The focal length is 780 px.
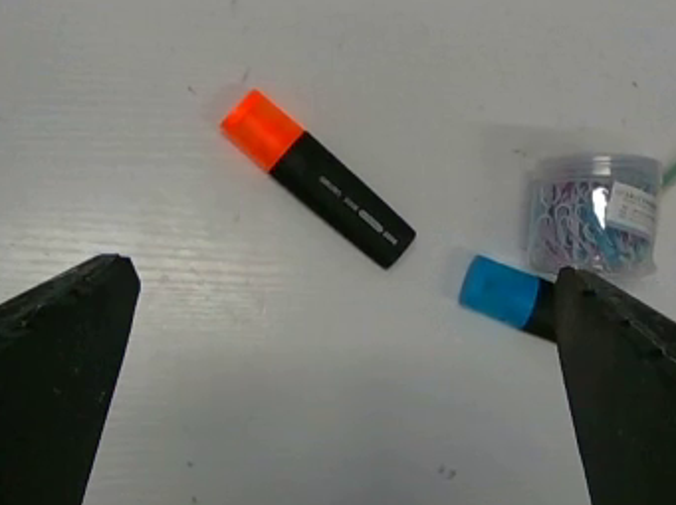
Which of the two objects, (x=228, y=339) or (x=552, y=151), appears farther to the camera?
(x=552, y=151)

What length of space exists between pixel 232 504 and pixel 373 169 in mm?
166

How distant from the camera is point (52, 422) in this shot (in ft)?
0.392

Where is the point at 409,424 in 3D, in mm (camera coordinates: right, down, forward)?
(34, 80, 368)

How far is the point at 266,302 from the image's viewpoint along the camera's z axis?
14.38 inches

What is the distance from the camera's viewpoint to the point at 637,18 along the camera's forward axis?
405mm

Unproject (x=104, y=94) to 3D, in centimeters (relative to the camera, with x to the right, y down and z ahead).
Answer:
(-11.0, -7.5, 36.5)

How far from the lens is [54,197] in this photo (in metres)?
0.358

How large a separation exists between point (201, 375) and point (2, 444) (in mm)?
257

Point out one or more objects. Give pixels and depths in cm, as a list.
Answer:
- orange-capped highlighter (316,177): 35.9 cm

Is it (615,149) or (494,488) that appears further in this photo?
(615,149)

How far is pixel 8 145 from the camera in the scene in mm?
358

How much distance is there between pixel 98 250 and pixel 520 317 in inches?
7.74

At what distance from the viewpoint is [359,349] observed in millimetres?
369

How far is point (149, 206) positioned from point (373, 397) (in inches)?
5.36

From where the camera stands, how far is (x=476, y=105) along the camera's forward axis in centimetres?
38.9

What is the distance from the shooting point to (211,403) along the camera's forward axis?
14.09 inches
